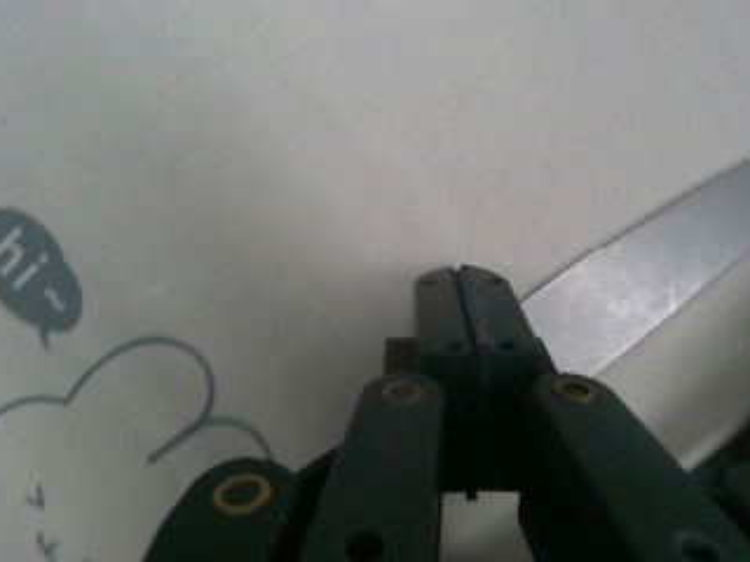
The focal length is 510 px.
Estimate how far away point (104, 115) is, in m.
0.11
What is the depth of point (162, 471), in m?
0.11
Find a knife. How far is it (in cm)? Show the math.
Position in the image: (612, 298)
Edges: (694, 190), (744, 252)
Size in the image = sqrt((744 - 694)^2 + (252 - 190)^2) = 80 px
Actual size ≈ 1.7 cm
Depth = focal length * actual size / size in the image = 510 * 1.7 / 80 = 10.8 cm
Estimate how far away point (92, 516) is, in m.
0.11
